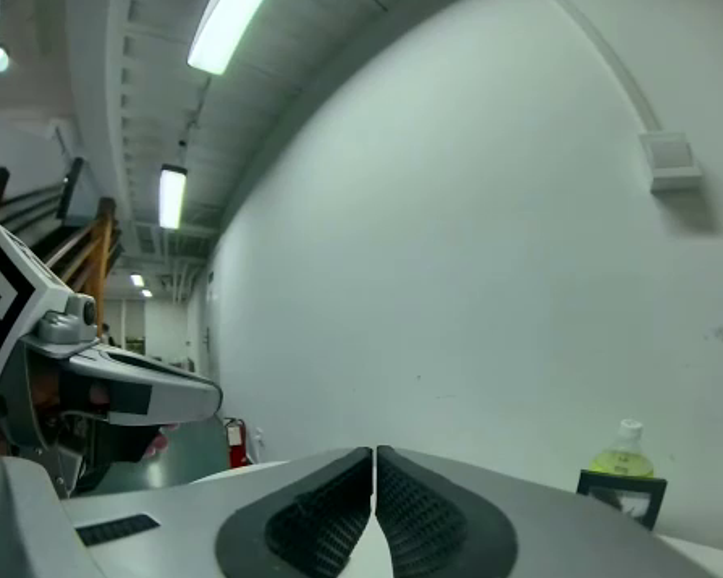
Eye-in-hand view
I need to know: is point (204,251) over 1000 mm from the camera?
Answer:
Yes
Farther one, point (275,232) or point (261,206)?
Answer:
Probably point (261,206).
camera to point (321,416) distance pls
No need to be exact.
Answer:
The camera is 829 mm from point (321,416).
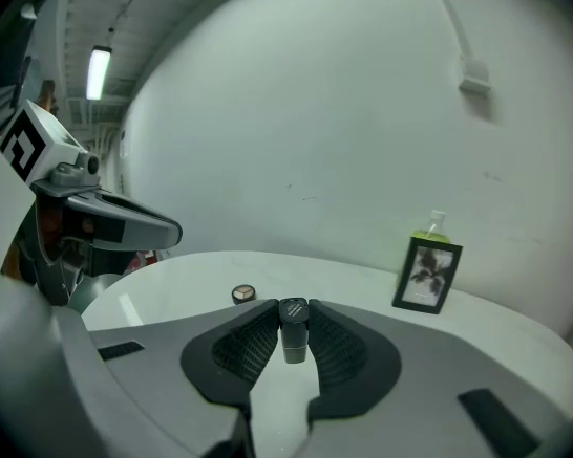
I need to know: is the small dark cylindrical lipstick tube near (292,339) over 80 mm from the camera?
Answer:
Yes
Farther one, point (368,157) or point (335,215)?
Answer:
Probably point (335,215).
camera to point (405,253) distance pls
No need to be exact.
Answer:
The camera is 382 mm from point (405,253).
